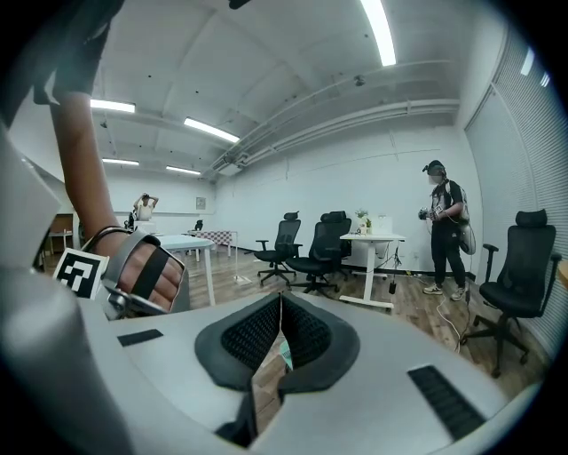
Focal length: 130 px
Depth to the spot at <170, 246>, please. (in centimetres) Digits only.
91.1
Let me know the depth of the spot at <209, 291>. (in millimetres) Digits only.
1232
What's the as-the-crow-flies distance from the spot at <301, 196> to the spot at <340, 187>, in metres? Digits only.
0.915
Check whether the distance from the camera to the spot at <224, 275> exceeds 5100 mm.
no
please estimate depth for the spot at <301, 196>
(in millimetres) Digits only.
3065
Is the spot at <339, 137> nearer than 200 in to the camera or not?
yes
